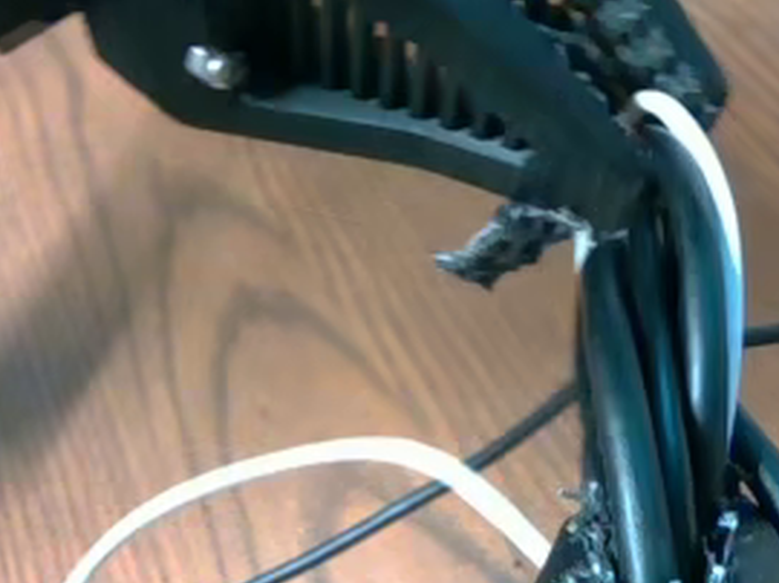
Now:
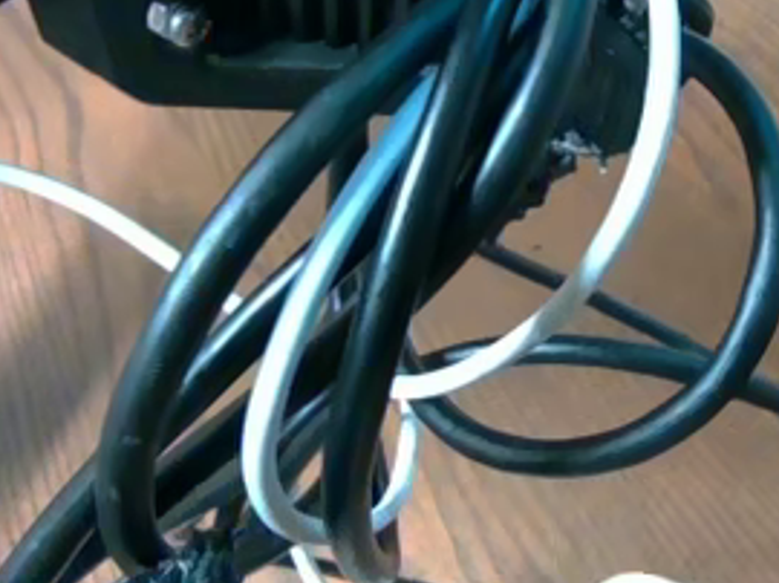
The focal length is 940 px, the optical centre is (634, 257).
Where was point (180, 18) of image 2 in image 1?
moved
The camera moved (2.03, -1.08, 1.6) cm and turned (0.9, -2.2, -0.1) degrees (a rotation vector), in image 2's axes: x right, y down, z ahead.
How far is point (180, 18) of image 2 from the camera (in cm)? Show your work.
Same point in image 1: it moved, so can't triangulate
Depth by eye ≈ 11.9 cm
